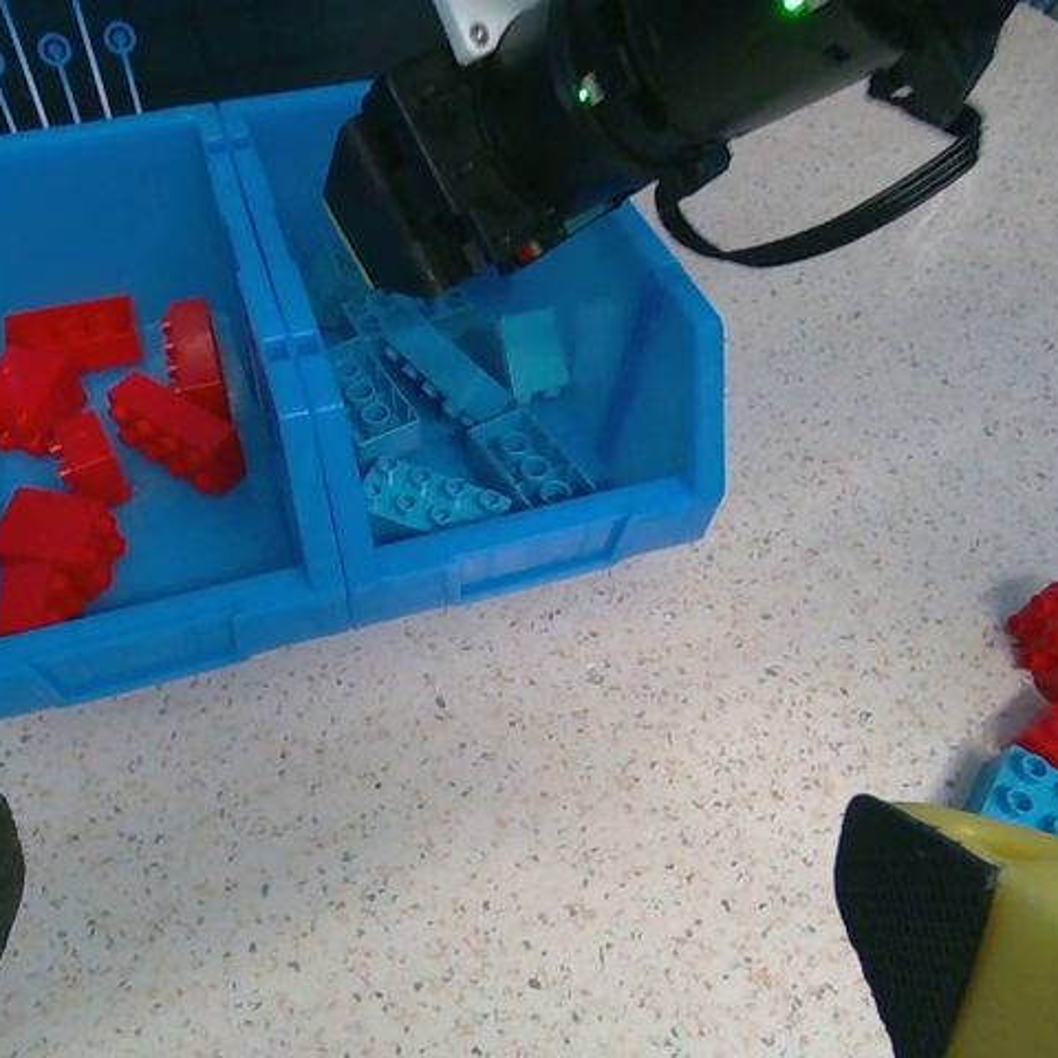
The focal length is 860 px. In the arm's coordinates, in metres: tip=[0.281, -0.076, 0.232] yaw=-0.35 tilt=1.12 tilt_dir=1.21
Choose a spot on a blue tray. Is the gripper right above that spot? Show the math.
Blue tray: at (153, 627)
Where the gripper would land: below the image
Error right in the image ≈ -0.093 m
Error up in the image ≈ 0.124 m
Image right, in the arm's axes = (cos(yaw), sin(yaw)) = (cos(-0.35), sin(-0.35)) = (0.939, -0.343)
Image up, in the arm's axes = (-sin(yaw), cos(yaw)) = (0.343, 0.939)
Move = error right × image right + error up × image up = -0.093 × (0.939, -0.343) + 0.124 × (0.343, 0.939) = (-0.045, 0.148) m
New position = tip + move = (0.281, -0.076) + (-0.045, 0.148) = (0.236, 0.072) m
Distance to move = √((-0.045)² + 0.148²) = 0.155 m
Lined up (within 0.02 m)? 0.155 ≥ 0.02, so no
